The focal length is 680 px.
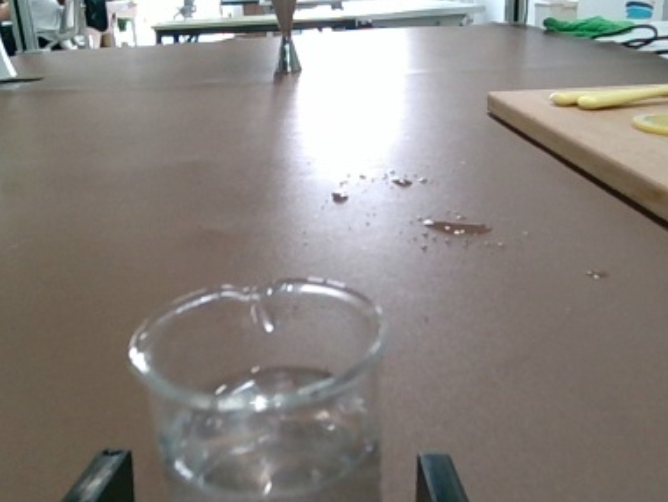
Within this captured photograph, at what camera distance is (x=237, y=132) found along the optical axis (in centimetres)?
60.4

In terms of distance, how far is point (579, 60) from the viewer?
3.069 ft

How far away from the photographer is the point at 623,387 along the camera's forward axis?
0.21m

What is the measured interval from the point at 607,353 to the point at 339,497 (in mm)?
132

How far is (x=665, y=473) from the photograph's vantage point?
0.18 metres

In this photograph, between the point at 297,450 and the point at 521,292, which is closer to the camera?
the point at 297,450

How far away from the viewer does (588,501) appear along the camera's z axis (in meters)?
0.17

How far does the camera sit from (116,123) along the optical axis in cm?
66.8

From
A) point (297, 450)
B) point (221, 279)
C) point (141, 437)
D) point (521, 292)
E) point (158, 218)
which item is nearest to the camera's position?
point (297, 450)

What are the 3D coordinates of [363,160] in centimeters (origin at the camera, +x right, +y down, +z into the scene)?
(2.1, -6.5, 48.8)

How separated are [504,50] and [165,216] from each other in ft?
2.82

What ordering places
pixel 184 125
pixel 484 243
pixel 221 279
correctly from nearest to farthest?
1. pixel 221 279
2. pixel 484 243
3. pixel 184 125

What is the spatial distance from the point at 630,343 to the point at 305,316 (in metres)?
0.11

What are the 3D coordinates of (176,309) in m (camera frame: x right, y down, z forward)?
(-0.049, 0.018, 0.212)

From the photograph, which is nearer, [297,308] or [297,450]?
[297,450]

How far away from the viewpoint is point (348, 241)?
13.35 inches

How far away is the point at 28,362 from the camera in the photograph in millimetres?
243

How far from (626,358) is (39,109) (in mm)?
731

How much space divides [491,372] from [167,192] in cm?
27.5

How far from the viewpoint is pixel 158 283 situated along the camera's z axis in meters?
0.30

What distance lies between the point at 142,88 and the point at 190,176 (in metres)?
0.48

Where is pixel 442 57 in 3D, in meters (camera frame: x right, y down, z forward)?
(0.171, -0.305, 1.062)

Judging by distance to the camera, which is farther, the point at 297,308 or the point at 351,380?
the point at 297,308
